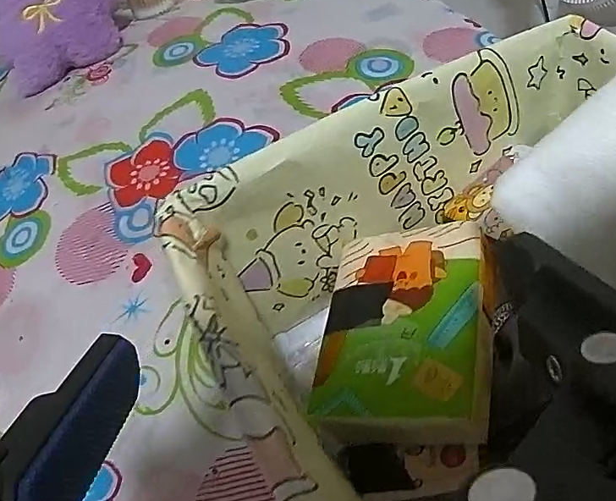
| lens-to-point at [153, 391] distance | 23.4 cm |
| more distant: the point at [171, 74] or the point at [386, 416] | The point at [171, 74] |
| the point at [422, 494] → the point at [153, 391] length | 13.5 cm |
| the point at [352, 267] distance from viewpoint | 18.8 cm |
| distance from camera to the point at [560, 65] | 20.3 cm |
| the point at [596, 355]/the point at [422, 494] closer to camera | The point at [596, 355] |
